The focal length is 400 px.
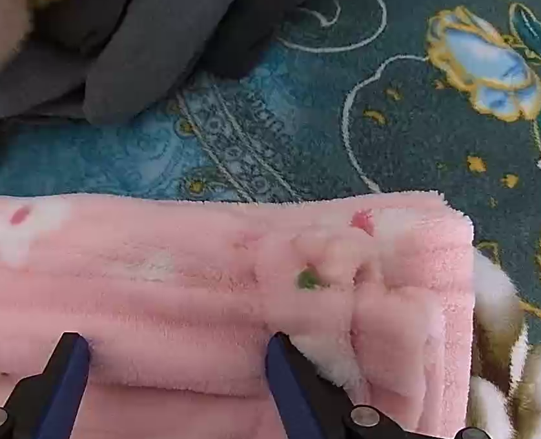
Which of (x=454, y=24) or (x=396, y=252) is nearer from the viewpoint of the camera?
(x=396, y=252)

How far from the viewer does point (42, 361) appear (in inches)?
4.22

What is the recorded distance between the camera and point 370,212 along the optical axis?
0.13 meters

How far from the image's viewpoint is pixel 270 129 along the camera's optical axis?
8.14 inches

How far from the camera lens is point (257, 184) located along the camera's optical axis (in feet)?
0.65

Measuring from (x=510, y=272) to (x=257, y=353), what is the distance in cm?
12.7

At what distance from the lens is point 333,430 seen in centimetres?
7.5

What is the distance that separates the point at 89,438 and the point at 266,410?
0.06 m

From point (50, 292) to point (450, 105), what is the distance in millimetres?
206

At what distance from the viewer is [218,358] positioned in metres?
0.11

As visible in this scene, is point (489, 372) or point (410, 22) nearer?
point (489, 372)

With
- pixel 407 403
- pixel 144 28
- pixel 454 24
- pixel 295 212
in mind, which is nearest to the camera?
pixel 407 403

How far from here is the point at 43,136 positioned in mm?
235

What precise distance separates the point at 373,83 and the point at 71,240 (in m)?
0.17

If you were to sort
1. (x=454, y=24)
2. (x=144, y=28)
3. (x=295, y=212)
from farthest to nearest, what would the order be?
(x=454, y=24) → (x=144, y=28) → (x=295, y=212)

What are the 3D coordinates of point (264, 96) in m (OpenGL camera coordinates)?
(-0.001, 0.068, -0.215)

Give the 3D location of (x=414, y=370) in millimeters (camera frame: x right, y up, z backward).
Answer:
(42, -40, -100)

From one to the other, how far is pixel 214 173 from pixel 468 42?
0.18 metres

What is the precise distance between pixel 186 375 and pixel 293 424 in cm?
3.8

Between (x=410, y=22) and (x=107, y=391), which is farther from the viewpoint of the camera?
(x=410, y=22)

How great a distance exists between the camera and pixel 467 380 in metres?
0.11

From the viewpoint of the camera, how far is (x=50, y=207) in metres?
0.13

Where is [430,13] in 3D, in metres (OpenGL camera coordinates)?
(0.111, 0.130, -0.219)
